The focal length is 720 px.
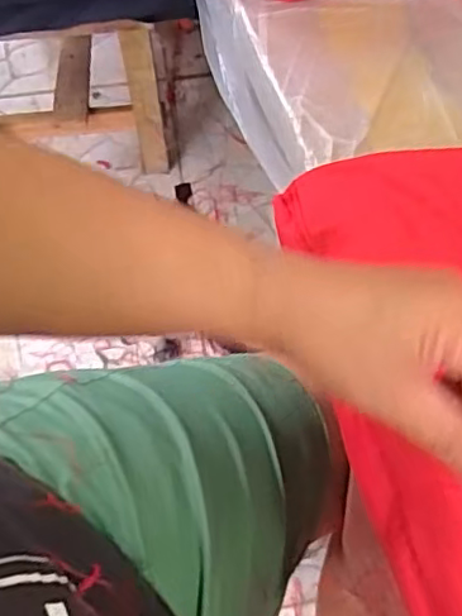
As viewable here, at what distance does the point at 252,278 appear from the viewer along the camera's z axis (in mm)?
292

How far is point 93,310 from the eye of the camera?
1.044 feet

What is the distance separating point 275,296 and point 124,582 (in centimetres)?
18.1

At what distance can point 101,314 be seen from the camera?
31.9 centimetres

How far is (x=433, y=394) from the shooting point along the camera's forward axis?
277mm

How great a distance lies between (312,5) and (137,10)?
0.30 m

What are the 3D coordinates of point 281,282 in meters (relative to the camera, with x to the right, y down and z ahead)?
(0.021, -0.011, 0.289)

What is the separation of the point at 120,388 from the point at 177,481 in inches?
2.86

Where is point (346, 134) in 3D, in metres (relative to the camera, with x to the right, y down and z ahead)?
(0.071, -0.108, 0.429)

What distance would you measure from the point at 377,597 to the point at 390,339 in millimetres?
296

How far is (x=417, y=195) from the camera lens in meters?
0.39

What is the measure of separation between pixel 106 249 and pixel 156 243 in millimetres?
20

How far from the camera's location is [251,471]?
19.86 inches

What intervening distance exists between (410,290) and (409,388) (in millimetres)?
38

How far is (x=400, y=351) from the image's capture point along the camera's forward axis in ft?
0.91

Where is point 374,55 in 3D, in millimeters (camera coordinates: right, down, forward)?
(95, -169, 451)

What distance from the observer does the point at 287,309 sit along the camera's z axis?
0.29 metres

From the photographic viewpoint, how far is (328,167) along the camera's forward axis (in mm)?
409
